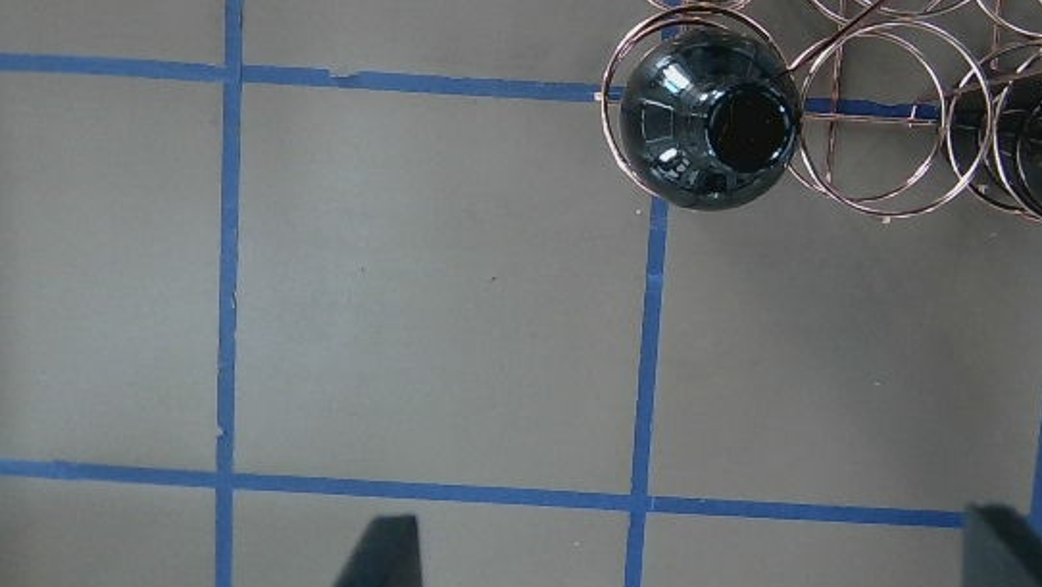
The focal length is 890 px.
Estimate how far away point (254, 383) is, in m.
0.519
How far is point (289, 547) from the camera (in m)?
0.530
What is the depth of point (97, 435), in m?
0.522
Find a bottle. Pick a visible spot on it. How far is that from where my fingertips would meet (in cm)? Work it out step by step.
Where the fingertips would meet: pixel (686, 528), depth: about 16.0 cm
Bottle: pixel (712, 112), depth: about 24.8 cm
Ahead = object depth - fingertip depth = 24.8 - 16.0 = 8.8 cm
Right of the fingertips: about 1.3 cm
Down from the fingertips: about -8.3 cm
Straight-line distance = sqrt(ahead^2 + right^2 + down^2) = sqrt(8.8^2 + 1.3^2 + (-8.3)^2) = 12.2 cm
